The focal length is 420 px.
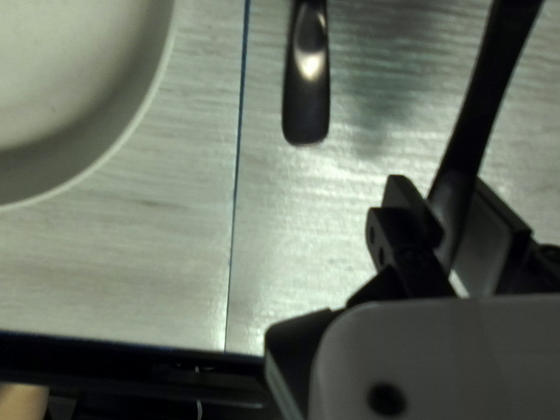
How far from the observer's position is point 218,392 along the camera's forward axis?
0.971 feet

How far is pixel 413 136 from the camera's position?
7.31 inches

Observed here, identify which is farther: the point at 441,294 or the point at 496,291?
the point at 496,291

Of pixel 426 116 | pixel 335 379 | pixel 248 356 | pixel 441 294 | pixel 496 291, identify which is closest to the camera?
pixel 335 379

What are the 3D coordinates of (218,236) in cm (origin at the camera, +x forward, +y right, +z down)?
(22.4, -3.3, 1.4)

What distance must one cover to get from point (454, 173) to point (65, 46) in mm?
151

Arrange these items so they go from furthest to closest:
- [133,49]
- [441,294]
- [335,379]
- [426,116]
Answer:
[426,116], [133,49], [441,294], [335,379]

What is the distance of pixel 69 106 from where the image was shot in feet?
0.575

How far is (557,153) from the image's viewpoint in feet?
0.622

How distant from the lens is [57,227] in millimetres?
222

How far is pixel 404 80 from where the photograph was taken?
0.171m

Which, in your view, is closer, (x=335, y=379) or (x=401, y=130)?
(x=335, y=379)

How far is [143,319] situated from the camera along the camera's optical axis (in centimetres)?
26.8

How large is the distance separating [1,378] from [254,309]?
0.619 feet

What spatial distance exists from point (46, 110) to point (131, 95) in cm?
4.7

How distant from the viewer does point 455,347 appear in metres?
0.075

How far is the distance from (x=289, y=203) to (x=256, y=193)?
0.017 metres

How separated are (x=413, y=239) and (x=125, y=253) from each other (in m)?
0.165

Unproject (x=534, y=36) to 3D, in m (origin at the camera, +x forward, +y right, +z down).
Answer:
(0.160, 0.096, -0.065)

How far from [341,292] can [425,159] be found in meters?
0.095

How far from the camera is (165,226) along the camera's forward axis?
22.0 cm

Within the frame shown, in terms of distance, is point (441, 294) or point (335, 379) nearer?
point (335, 379)

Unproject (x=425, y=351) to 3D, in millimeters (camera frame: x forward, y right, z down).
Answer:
(75, 26, 25)
